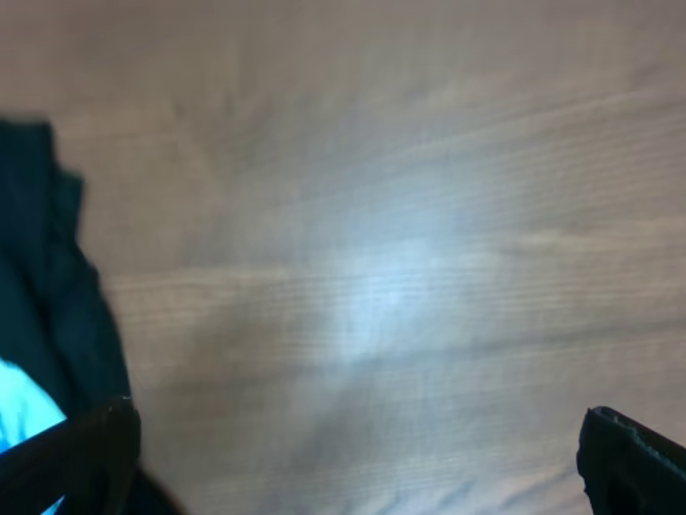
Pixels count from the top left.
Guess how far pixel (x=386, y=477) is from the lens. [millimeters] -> 302 millimeters
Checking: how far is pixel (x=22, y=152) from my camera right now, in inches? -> 12.1 inches
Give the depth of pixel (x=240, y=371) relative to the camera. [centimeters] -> 30.8 centimeters
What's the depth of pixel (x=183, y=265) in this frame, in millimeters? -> 316 millimeters
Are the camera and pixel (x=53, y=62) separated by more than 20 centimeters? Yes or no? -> yes
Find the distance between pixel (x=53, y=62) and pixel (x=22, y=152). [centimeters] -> 7.5 centimeters
